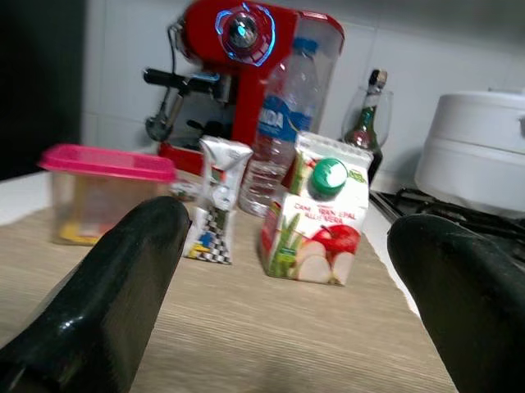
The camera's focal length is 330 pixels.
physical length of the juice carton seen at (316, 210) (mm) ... 120
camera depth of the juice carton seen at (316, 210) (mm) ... 267
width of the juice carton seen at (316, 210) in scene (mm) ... 80
